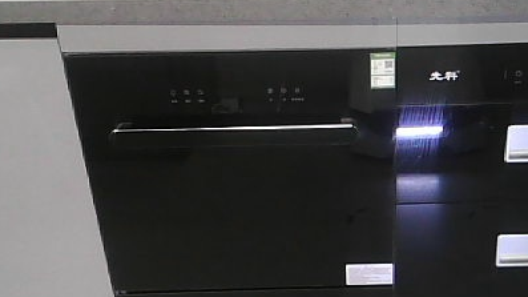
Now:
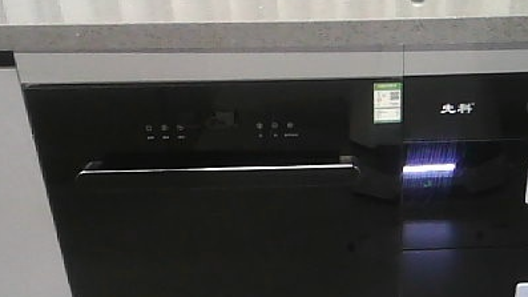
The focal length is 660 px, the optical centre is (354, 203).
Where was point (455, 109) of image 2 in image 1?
[442, 77]
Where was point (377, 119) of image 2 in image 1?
[373, 85]
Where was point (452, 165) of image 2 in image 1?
[440, 127]
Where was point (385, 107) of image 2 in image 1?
[380, 74]
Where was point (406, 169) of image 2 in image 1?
[399, 131]
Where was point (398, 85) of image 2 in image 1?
[392, 55]
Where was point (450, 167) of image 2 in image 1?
[437, 129]
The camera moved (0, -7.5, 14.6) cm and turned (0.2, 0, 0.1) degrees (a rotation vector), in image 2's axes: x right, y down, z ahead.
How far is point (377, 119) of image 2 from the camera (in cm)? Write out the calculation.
Same point in image 1: (373, 85)
Lens distortion: small
Corrected for the turn = (373, 85) rotated by (-0.2, 0, -0.1) degrees = (373, 87)
Parallax in y = 87 - 119 = -32 px
Pixels from centre = 87 - 203 = -116 px
Depth = (focal length * move down - pixels from centre * move ahead) / parallax = (660 * (-7.5) - (-116) * 14.6) / (-32) = (-4950 - (-1693.6)) / (-32) = -3256.4 / (-32) = 101.8 cm
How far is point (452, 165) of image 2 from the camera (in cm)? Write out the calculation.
Same point in image 1: (440, 127)
Lens distortion: small
Corrected for the turn = (440, 127) rotated by (-0.2, 0, -0.1) degrees = (440, 129)
Parallax in y = 129 - 165 = -36 px
Pixels from centre = 129 - 203 = -74 px
Depth = (focal length * move down - pixels from centre * move ahead) / parallax = (660 * (-7.5) - (-74) * 14.6) / (-36) = (-4950 - (-1080.4)) / (-36) = -3869.6 / (-36) = 107.5 cm
